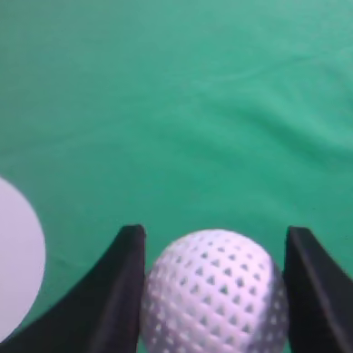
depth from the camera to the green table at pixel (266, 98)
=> About 11.7 in.
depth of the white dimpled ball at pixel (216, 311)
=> About 3.9 in.
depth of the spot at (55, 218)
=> About 11.2 in.
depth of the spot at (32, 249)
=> About 11.0 in.
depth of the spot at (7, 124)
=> About 11.4 in.
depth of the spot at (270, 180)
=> About 11.5 in.
